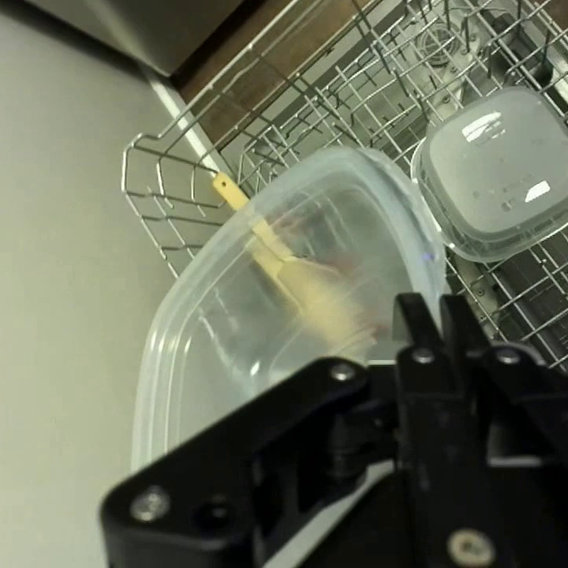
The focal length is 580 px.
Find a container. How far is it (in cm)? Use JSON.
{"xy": [497, 162], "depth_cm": 58.0}
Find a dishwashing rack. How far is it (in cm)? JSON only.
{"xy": [399, 89], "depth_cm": 77.9}
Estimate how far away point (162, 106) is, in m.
1.301
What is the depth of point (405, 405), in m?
0.104
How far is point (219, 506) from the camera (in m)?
0.087
